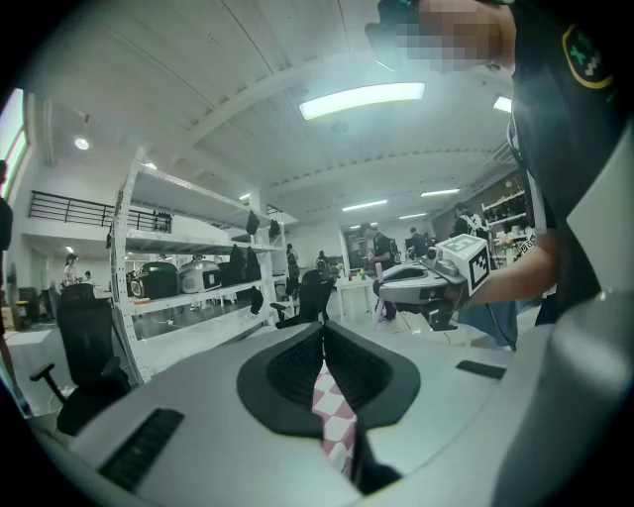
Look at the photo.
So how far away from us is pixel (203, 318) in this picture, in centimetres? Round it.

Looks like 259 cm.

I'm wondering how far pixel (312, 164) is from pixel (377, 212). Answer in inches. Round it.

Around 149 in.

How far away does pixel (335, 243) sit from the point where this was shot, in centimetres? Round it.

About 535 cm.

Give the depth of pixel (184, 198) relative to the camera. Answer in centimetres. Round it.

Close to 99 cm.

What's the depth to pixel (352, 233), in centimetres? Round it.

I'd estimate 545 cm.

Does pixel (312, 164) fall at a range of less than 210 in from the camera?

Yes

